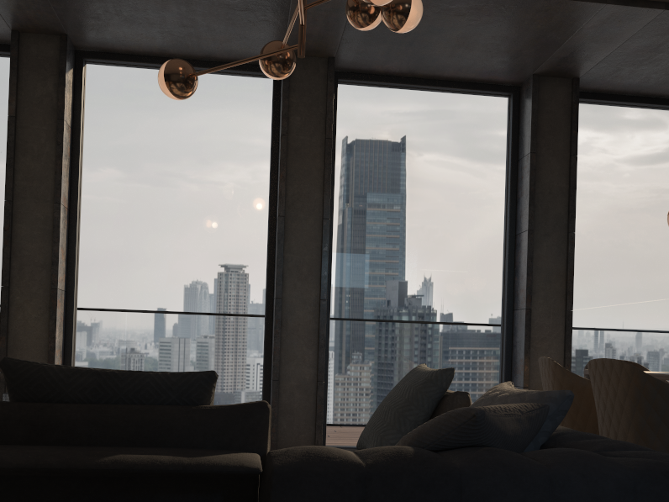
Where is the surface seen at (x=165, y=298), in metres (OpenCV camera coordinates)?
(-1.28, 0.36, 5.62)

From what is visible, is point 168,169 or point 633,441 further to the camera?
point 168,169

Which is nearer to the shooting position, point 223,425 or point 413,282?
point 223,425

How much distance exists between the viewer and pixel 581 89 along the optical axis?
619 centimetres

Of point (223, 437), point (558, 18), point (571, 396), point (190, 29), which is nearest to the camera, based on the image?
point (223, 437)

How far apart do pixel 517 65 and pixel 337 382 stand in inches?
108

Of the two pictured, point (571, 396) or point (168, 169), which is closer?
point (571, 396)

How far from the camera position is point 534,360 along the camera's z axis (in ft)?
18.5

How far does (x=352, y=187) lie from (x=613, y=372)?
3.10 m

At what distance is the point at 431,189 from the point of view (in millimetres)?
5994

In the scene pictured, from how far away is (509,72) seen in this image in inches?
232

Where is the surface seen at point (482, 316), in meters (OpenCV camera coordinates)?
(1.19, 0.52, 5.91)

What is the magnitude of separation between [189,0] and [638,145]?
375cm

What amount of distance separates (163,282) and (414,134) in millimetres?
2281

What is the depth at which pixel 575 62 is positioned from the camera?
5660mm

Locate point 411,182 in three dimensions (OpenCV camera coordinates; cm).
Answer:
(61, -53, 598)

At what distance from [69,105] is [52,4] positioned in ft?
2.47

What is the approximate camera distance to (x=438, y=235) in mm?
5954

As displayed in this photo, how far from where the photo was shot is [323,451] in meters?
1.64

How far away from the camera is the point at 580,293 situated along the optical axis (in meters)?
6.04

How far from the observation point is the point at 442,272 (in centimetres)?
592

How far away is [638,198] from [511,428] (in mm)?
4834

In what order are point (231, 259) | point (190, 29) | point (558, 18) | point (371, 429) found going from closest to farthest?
point (371, 429) < point (558, 18) < point (190, 29) < point (231, 259)
